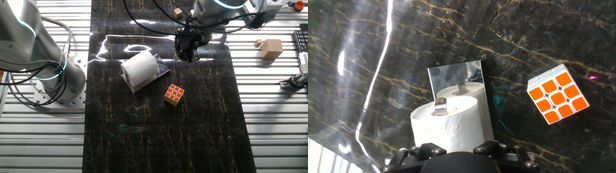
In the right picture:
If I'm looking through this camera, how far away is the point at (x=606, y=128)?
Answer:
30.5 cm.
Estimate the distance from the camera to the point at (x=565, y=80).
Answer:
25.9 cm.
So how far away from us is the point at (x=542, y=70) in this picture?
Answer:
31.8 cm.
